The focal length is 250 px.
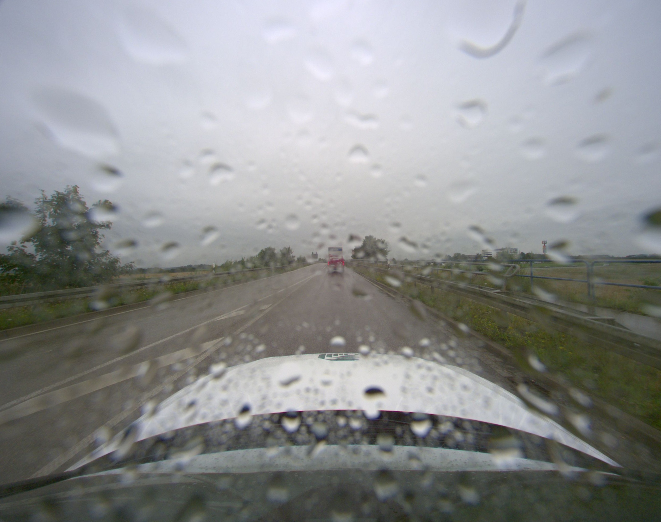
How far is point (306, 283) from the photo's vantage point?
1543 centimetres

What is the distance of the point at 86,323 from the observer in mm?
6811

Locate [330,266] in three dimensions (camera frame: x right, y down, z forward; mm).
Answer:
(-440, 705, 26283)

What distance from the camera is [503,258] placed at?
34.3 ft

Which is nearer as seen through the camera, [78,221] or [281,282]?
[78,221]

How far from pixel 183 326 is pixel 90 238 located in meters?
9.90

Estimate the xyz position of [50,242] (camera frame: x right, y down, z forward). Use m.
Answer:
(-11.63, -0.70, 10.09)

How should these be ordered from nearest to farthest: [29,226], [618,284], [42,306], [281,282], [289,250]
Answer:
[618,284]
[42,306]
[29,226]
[281,282]
[289,250]

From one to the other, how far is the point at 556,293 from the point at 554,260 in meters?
1.13

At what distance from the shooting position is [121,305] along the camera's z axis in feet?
28.2

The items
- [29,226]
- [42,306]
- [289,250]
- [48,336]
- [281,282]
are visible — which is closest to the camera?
[48,336]

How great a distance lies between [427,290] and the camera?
983 centimetres

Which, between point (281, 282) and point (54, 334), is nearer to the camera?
point (54, 334)

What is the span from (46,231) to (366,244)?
5693 cm

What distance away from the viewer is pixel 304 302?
350 inches

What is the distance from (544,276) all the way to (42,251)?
1904 cm

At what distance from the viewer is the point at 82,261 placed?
1096 centimetres

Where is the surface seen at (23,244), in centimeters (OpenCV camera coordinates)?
(-1300, -63, 1030)

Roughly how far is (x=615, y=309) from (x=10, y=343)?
571 inches

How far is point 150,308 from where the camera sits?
8760mm

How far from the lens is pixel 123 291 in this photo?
9.20 metres

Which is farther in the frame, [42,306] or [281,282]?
[281,282]

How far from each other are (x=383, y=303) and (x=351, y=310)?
150 cm
